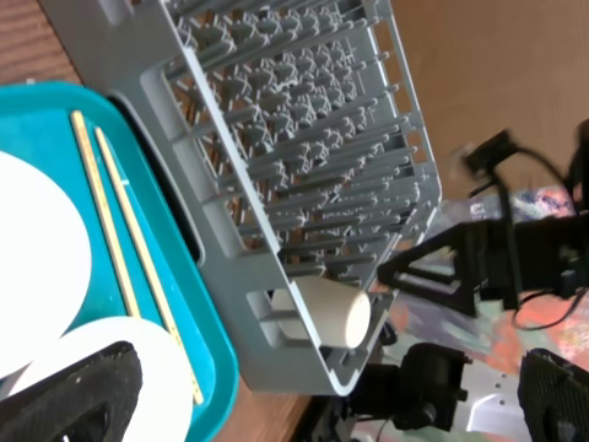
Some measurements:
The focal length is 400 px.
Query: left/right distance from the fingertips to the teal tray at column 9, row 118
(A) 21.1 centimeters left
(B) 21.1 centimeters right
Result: (A) 21.1 centimeters left
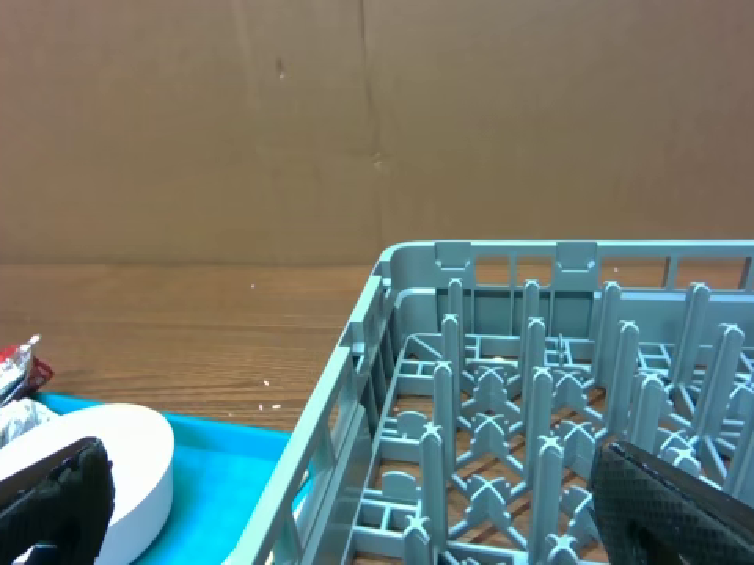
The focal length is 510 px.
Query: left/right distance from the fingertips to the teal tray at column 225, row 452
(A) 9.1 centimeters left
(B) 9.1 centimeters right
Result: (A) 9.1 centimeters left
